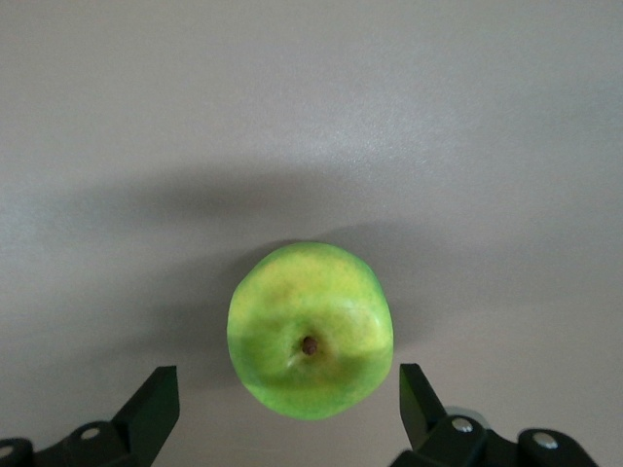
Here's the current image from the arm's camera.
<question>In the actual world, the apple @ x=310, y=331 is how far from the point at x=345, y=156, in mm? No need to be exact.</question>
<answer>100</answer>
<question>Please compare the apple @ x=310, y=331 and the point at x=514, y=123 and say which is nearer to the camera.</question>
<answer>apple @ x=310, y=331</answer>
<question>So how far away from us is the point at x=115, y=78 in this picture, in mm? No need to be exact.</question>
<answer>200</answer>
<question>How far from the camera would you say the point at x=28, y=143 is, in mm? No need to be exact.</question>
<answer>203</answer>
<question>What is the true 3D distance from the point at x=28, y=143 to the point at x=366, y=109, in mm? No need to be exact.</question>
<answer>186</answer>
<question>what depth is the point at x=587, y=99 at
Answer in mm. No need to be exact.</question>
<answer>211</answer>
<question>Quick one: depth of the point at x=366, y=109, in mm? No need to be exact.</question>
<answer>207</answer>
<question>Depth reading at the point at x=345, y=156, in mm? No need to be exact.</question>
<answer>211</answer>
